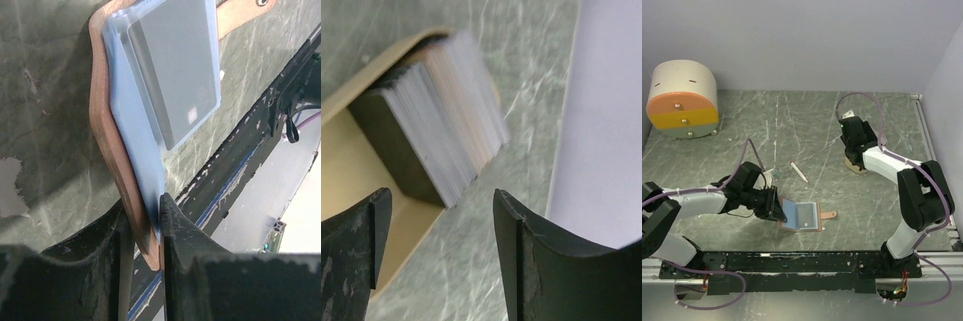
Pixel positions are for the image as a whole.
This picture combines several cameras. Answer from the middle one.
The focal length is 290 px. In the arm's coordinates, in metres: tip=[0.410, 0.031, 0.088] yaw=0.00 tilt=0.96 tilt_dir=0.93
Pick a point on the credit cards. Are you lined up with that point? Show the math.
Credit cards: at (445, 126)
Spot straight below the gripper: (373, 172)
Error right in the image ≈ 0.022 m
Error up in the image ≈ 0.034 m
Image right, in the arm's axes = (cos(yaw), sin(yaw)) = (cos(0.00), sin(0.00)) = (1.000, 0.000)
Image up, in the arm's axes = (-sin(yaw), cos(yaw)) = (0.000, 1.000)
Move = error right · image right + error up · image up = 0.022 · (1.000, 0.000) + 0.034 · (0.000, 1.000) = (0.022, 0.034) m
Goal = tip + move = (0.410, 0.031) + (0.022, 0.034) = (0.432, 0.065) m
Distance to move = √(0.022² + 0.034²) = 0.040 m
Lined up (within 0.02 m)? 0.040 ≥ 0.02, so no
